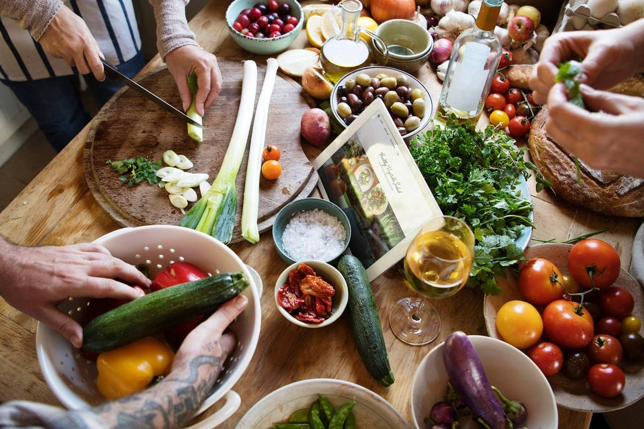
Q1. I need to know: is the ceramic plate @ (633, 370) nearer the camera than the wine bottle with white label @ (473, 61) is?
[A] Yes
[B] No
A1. A

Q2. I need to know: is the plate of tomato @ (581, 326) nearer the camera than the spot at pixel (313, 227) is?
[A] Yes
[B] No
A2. A

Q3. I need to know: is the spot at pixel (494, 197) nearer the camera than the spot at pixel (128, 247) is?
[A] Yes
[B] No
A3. B

